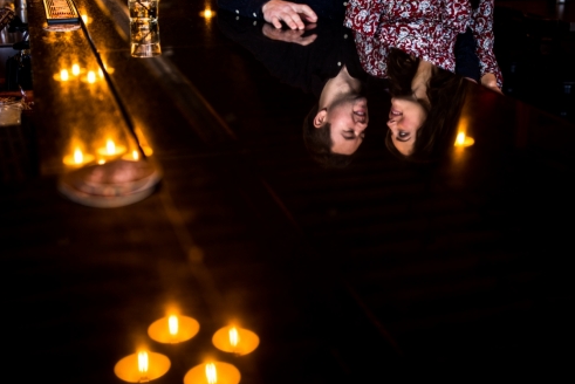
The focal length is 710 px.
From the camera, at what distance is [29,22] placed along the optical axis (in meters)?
1.81

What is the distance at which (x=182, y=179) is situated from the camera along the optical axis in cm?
86

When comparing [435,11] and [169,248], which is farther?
[435,11]

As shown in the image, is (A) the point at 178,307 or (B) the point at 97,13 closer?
(A) the point at 178,307

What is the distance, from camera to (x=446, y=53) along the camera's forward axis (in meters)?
2.32

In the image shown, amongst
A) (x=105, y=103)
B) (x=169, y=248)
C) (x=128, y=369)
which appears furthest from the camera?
(x=105, y=103)

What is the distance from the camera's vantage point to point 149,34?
5.78 feet

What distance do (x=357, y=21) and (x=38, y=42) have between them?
3.70 ft

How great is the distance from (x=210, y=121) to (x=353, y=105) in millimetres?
246

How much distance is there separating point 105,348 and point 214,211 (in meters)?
0.25

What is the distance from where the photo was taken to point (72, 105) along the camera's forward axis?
114 centimetres

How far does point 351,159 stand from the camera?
946 mm

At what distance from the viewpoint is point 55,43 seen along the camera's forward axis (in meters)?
1.60

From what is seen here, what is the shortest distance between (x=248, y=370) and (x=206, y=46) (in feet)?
4.00

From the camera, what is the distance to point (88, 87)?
1250 millimetres

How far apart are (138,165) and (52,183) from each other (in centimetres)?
11

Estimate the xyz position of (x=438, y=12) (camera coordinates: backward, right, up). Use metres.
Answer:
(-2.34, 0.50, 0.60)

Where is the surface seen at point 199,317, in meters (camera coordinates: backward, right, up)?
(-0.60, -0.07, -0.11)

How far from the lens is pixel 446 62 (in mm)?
2303

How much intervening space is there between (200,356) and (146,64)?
99 cm

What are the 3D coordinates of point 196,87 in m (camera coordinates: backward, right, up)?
(-1.30, -0.17, 0.19)

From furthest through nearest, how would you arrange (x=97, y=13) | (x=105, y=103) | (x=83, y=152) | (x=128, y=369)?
(x=97, y=13) > (x=105, y=103) > (x=83, y=152) > (x=128, y=369)

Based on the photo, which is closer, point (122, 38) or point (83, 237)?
point (83, 237)
